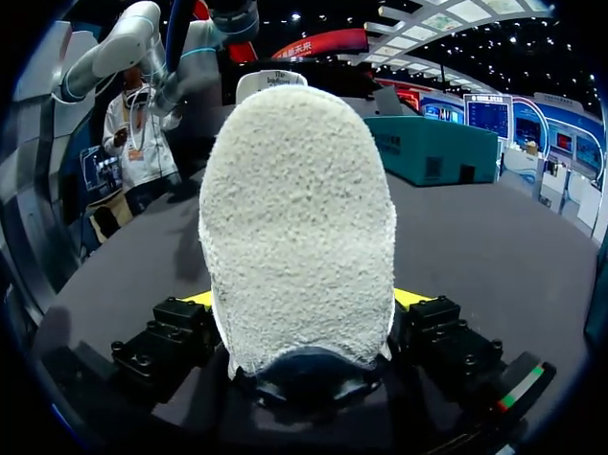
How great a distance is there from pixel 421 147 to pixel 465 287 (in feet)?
0.962

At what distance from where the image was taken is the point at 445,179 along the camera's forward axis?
0.346m

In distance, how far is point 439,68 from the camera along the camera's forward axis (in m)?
3.874

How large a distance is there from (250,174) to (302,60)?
9.128ft

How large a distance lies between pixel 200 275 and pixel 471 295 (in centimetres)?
24.4

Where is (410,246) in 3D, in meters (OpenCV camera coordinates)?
(0.111, 0.021, 0.191)

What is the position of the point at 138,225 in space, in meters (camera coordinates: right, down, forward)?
(-0.321, 0.001, 0.299)

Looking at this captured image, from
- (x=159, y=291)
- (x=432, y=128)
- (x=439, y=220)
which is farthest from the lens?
(x=432, y=128)

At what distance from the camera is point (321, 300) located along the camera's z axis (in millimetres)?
55

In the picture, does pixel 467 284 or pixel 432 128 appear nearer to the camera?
pixel 467 284

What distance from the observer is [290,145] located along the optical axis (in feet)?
0.171

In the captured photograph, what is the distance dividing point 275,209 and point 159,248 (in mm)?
255

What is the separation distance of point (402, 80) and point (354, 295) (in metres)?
6.641

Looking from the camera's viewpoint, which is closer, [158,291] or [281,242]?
[281,242]

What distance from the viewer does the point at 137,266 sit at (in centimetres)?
18.7

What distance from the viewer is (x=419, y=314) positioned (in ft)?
0.210

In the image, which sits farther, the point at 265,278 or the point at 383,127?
the point at 383,127

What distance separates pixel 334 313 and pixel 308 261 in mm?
18

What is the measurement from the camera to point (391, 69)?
412.5 cm

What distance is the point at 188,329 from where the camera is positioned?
6.2cm

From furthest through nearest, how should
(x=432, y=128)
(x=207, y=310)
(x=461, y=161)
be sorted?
(x=461, y=161), (x=432, y=128), (x=207, y=310)

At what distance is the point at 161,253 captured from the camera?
0.214m

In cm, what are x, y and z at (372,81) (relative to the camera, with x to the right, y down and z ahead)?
(91.5, -193.9, 209.6)
